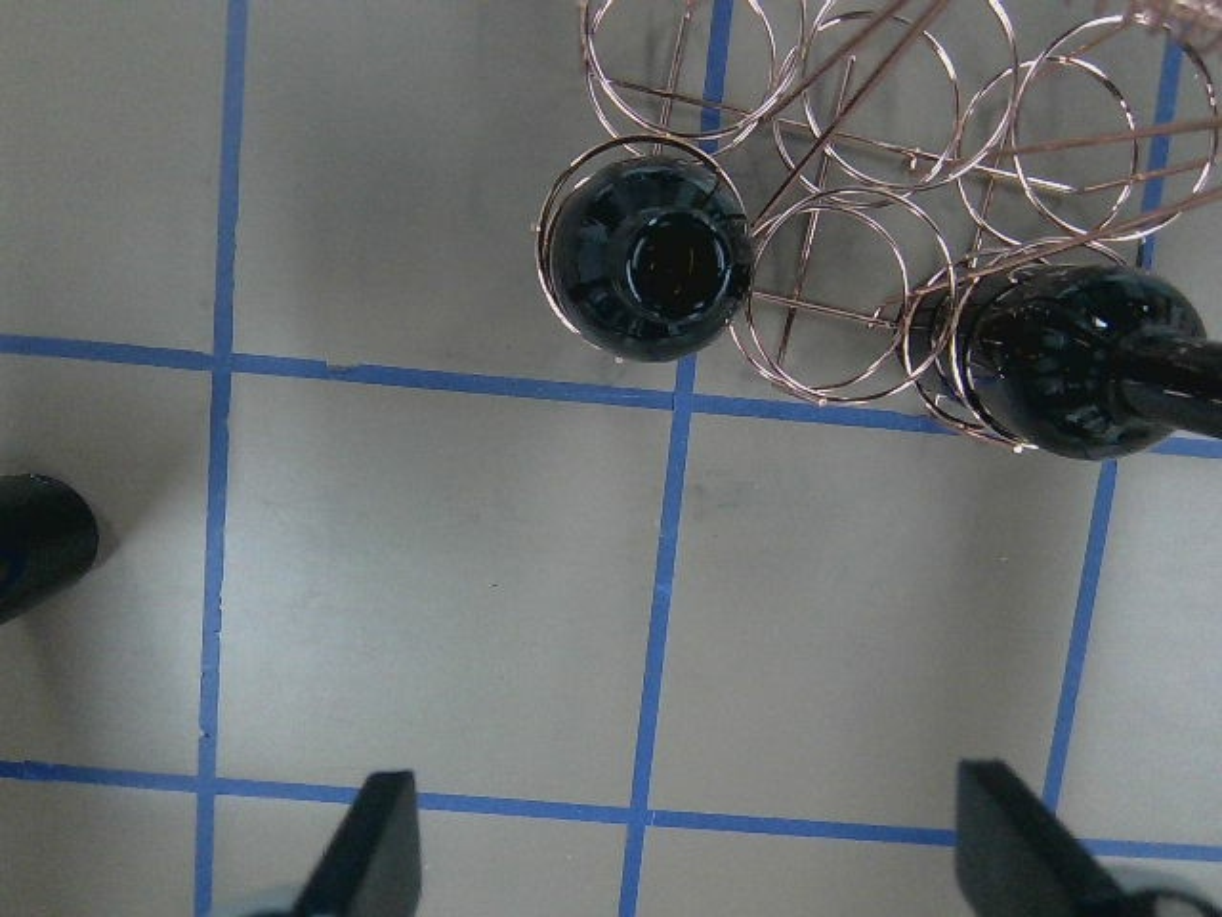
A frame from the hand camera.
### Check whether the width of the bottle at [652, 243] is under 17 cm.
yes

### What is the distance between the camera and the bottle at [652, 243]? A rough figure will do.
~21 cm

